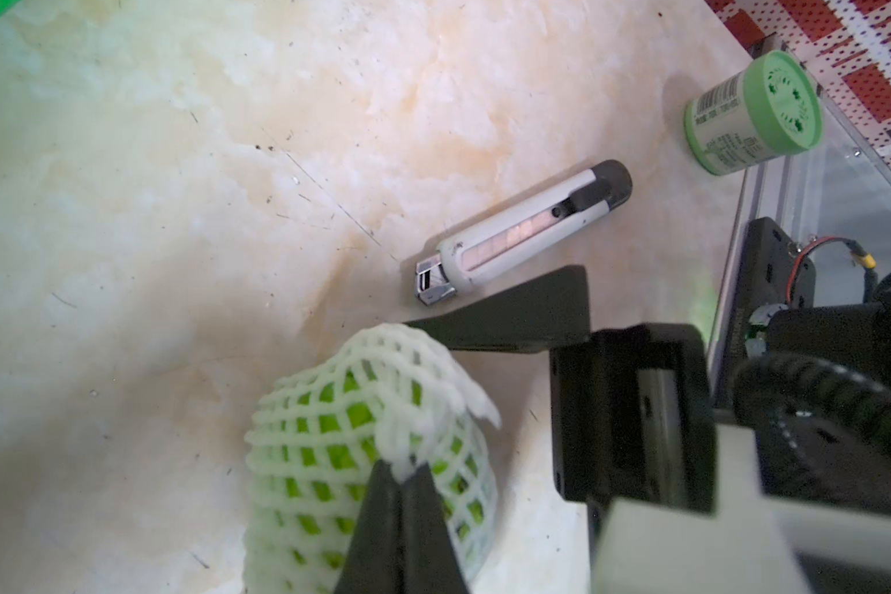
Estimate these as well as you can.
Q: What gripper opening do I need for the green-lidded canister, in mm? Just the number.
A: 58
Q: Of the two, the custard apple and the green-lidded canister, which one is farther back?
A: green-lidded canister
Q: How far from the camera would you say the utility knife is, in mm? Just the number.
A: 207
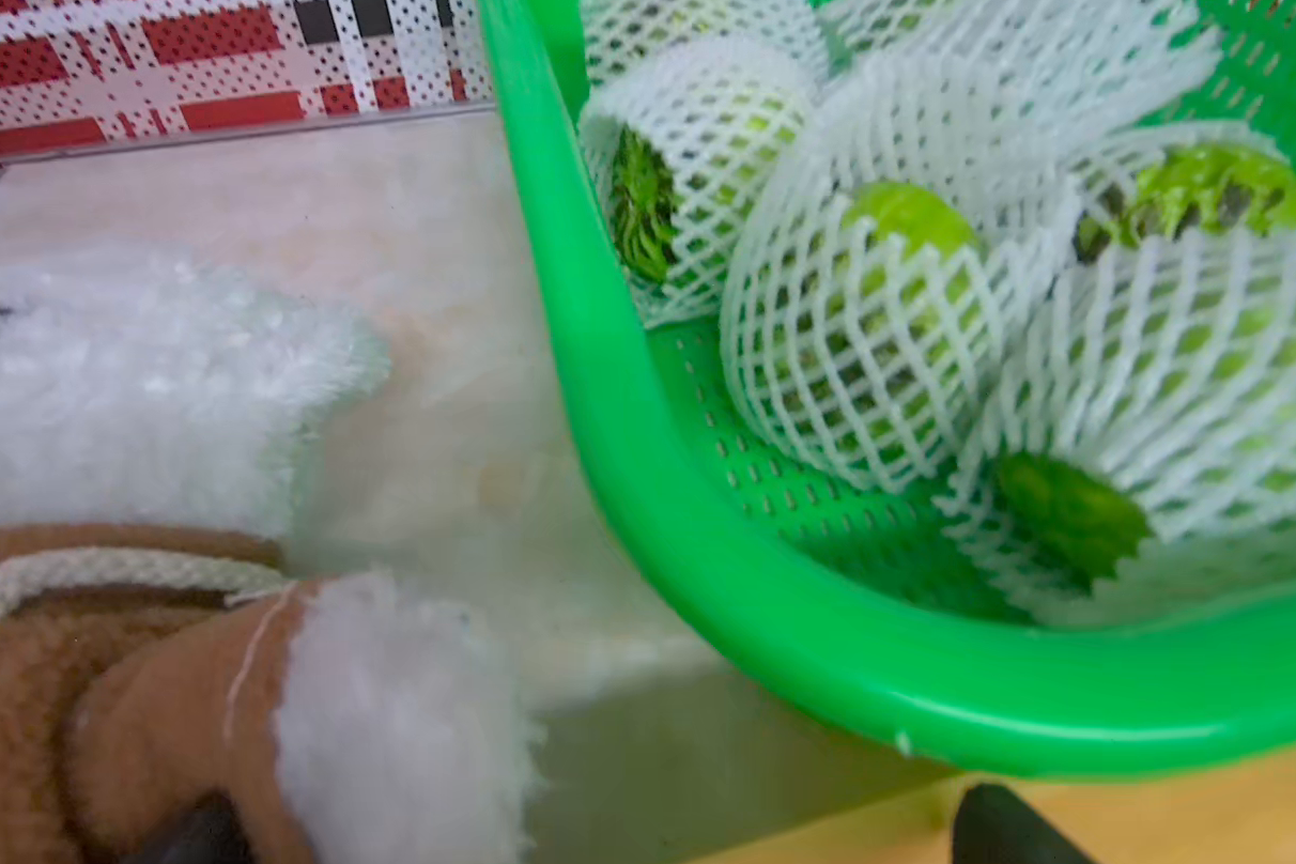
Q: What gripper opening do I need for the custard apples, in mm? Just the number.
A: 65
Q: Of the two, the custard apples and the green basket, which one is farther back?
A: custard apples
